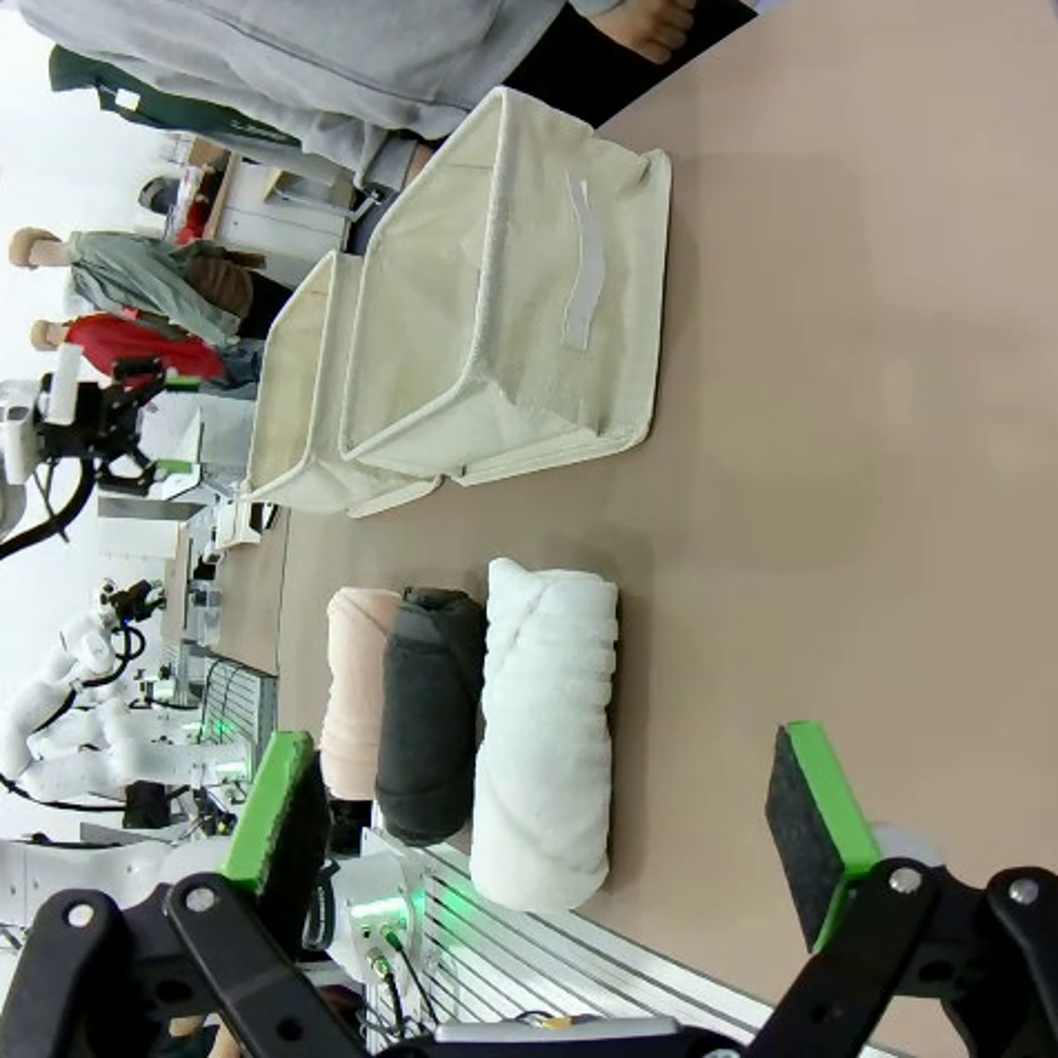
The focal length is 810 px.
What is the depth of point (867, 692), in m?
0.350
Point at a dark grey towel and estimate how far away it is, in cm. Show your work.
Position in the image: (434, 659)
Edge pixels: (421, 846), (439, 591)
Size in pixels = sqrt((439 - 421)^2 + (846 - 591)^2) = 256 px
True size ≈ 21.0 cm
Depth = focal length * true size / size in pixels = 810 * 21.0 / 256 = 66.4 cm
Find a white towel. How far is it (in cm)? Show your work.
Position in the image: (543, 763)
Edge pixels: (538, 909), (551, 572)
Size in pixels = sqrt((551 - 538)^2 + (909 - 572)^2) = 337 px
True size ≈ 20.6 cm
Depth = focal length * true size / size in pixels = 810 * 20.6 / 337 = 49.5 cm
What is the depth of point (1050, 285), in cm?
28.8
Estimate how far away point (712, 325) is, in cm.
47.3
